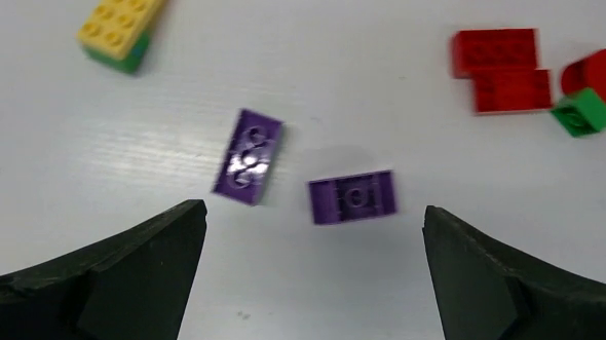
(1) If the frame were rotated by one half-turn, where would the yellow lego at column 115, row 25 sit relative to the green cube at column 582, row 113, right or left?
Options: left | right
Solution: right
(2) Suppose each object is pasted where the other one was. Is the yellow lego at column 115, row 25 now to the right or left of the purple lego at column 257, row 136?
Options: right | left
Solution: right
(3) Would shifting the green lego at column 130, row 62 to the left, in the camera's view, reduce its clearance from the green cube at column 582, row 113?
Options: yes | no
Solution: no
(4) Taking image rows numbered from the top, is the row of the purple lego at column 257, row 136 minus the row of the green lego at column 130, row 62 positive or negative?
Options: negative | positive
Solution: positive
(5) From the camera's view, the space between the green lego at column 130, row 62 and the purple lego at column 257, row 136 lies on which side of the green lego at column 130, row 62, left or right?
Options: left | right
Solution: right
